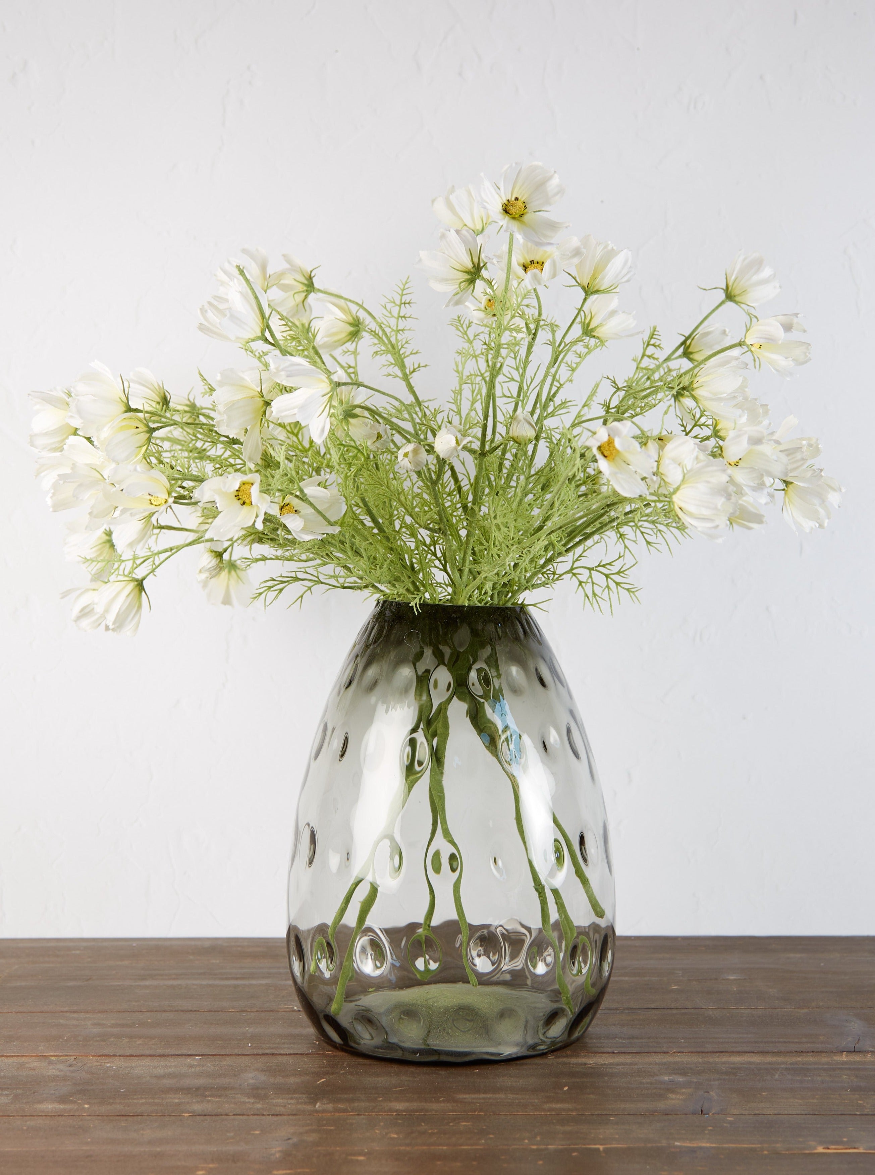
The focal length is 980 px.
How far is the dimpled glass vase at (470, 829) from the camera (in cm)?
72.6
